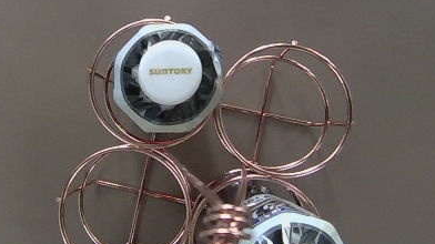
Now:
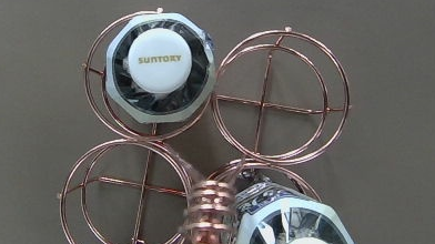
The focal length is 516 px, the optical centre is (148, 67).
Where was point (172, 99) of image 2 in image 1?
[179, 110]
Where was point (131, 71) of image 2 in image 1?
[140, 81]
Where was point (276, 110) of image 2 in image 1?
[276, 120]
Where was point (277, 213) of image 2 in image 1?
[278, 228]
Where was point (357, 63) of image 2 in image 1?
[359, 77]
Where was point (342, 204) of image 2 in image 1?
[338, 216]
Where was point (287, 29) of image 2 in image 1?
[294, 43]
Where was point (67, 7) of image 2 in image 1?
[71, 8]
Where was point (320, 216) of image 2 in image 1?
[320, 232]
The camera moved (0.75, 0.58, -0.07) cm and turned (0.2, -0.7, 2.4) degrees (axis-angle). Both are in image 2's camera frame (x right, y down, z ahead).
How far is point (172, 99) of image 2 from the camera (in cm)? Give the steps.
Match in image 1: (179, 110)
Lens distortion: small
Corrected for the turn = (179, 110) rotated by (-0.2, 0.7, -2.4) degrees = (187, 110)
Shift in x = 187 − 172 = 15 px
Pixels from centre = 187 − 148 = 39 px
Depth = (focal length × move right − pixels from centre × move ahead) ÷ shift = (516 × 0.75 − 39 × (-0.07)) ÷ 15 = (387 − (-2.73)) ÷ 15 = 389.73 ÷ 15 = 26.0 cm
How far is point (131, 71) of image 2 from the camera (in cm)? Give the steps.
Match in image 1: (140, 81)
Lens distortion: small
Corrected for the turn = (140, 81) rotated by (-0.2, 0.7, -2.4) degrees = (147, 83)
Shift in x = 147 − 131 = 16 px
Pixels from centre = 147 − 148 = -1 px
Depth = (focal length × move right − pixels from centre × move ahead) ÷ shift = (516 × 0.75 − (-1) × (-0.07)) ÷ 16 = (387 − 0.07) ÷ 16 = 386.93 ÷ 16 = 24.2 cm
